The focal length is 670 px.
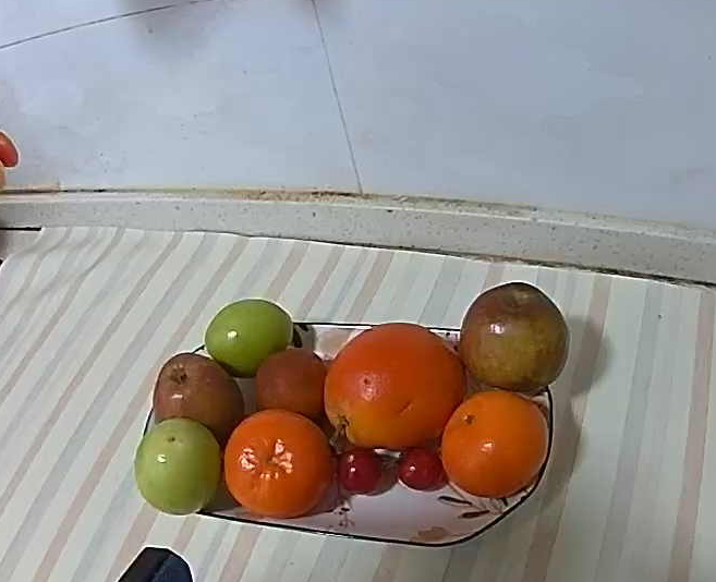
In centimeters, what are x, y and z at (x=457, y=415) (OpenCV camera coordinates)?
(5.6, 7.1, 37.6)

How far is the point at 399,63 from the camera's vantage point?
18.02 inches

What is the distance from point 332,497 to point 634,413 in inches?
7.99

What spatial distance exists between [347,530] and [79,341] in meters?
0.34

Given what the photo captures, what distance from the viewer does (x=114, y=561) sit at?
0.42m

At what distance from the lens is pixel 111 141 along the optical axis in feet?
2.04

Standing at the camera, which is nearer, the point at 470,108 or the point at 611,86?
the point at 611,86

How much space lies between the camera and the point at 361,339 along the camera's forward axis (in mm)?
409

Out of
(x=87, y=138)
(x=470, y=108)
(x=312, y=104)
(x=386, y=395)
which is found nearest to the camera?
(x=386, y=395)

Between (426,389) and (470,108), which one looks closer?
(426,389)

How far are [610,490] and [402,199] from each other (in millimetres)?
285

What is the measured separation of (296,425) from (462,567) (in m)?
0.13

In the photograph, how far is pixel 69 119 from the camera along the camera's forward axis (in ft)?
2.04

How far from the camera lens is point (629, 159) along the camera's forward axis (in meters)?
0.44

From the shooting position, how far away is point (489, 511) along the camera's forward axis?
14.35 inches

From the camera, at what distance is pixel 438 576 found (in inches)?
14.32

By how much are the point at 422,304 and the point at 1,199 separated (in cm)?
56.3

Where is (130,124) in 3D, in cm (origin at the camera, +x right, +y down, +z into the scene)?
(-21.6, -15.8, 59.8)

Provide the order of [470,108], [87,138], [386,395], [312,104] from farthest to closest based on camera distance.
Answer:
[87,138] > [312,104] > [470,108] > [386,395]

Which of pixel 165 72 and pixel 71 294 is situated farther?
pixel 71 294

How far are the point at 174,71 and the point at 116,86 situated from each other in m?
0.07

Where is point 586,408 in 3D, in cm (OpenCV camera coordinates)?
(15.0, 7.6, 42.2)

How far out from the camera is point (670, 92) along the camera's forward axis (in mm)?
391
